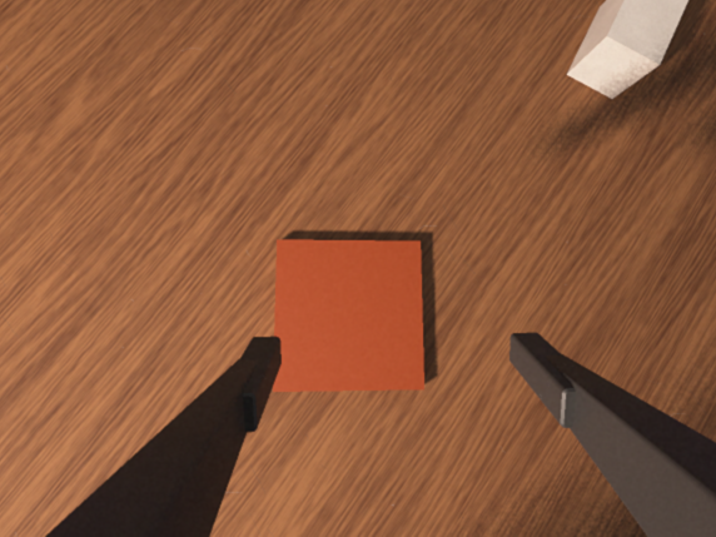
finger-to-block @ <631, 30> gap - 9 inches
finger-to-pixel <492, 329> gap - 5 inches
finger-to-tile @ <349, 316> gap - 4 inches
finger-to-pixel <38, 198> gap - 8 inches
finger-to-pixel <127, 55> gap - 9 inches
